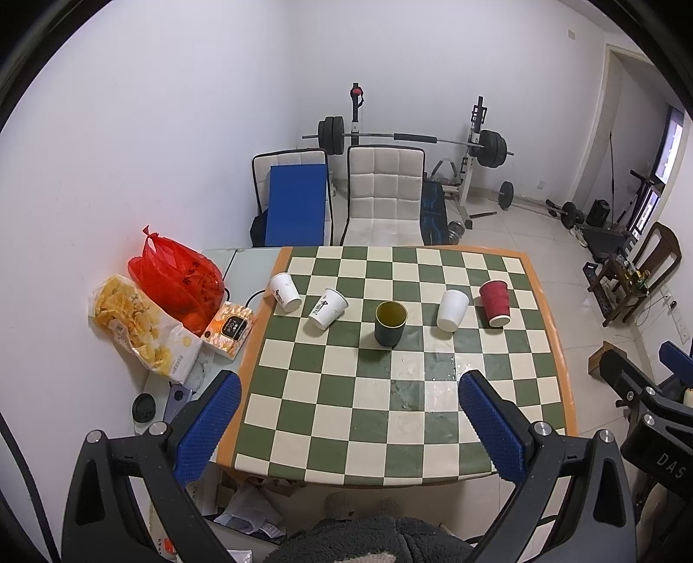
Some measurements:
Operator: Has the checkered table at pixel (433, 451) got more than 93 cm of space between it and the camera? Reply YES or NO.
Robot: NO.
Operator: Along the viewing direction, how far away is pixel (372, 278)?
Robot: 77.7 cm.
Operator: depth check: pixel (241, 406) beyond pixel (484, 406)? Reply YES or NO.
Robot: YES.
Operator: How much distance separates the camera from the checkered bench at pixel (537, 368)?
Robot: 56.1 cm.
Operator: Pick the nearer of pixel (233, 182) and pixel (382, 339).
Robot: Pixel (382, 339).
